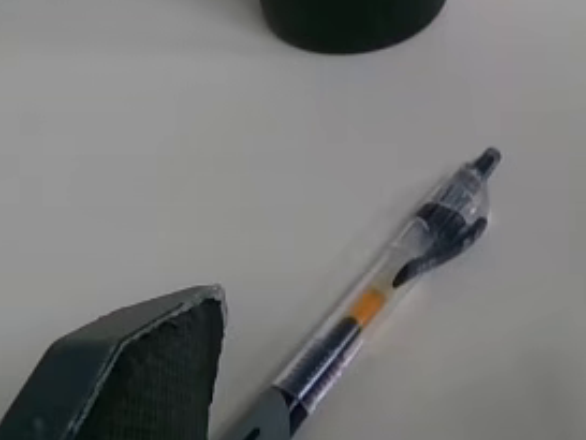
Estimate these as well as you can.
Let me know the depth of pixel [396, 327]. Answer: 19 centimetres
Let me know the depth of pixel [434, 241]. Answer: 20 centimetres
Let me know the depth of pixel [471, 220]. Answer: 20 centimetres
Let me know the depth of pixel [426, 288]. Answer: 19 centimetres
